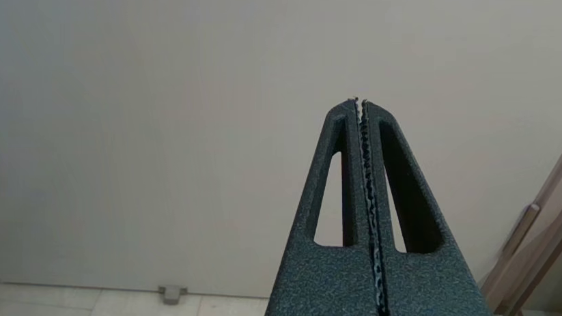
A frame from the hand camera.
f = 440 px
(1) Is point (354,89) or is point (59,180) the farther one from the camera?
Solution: point (59,180)
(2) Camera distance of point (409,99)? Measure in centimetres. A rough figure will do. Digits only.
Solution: 55
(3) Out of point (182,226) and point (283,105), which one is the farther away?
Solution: point (182,226)
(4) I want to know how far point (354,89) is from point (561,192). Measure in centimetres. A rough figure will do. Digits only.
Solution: 38
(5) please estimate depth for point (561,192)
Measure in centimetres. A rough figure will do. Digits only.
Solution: 64
